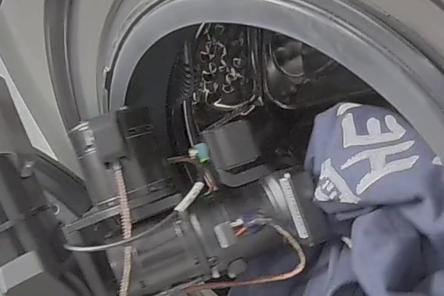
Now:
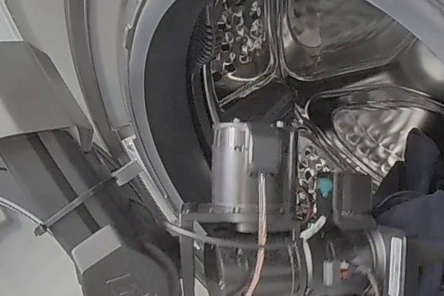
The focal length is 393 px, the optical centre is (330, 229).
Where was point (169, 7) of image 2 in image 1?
[144, 53]
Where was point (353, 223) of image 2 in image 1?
moved
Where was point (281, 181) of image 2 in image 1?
moved
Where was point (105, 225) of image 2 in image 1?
moved
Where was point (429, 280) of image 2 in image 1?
moved
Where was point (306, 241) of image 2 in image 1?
moved
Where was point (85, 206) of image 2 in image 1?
moved
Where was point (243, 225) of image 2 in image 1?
moved
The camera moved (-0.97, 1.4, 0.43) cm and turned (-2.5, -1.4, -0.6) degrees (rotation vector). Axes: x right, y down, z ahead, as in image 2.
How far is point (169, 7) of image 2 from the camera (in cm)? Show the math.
Same point in image 1: (144, 53)
Lens distortion: too large to triangulate
Depth ~ 19.3 cm
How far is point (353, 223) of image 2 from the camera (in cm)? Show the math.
Same point in image 1: it moved, so can't triangulate
Depth ~ 26.9 cm
